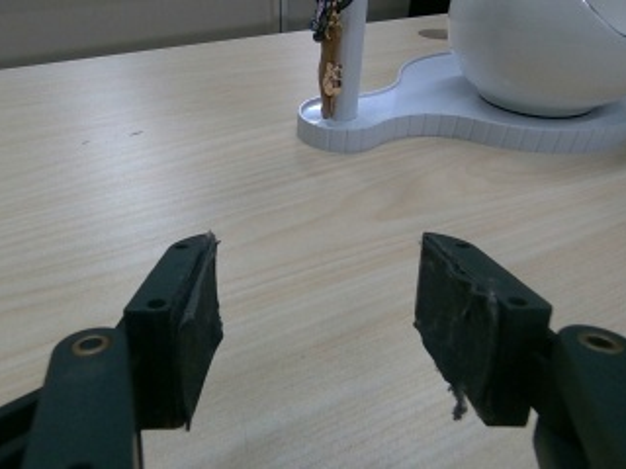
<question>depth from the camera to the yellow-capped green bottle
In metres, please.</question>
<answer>No yellow-capped green bottle in view, so I can't say.</answer>
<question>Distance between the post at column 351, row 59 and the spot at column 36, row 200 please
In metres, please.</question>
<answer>0.192 m.</answer>
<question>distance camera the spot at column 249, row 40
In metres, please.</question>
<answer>0.469 m.</answer>
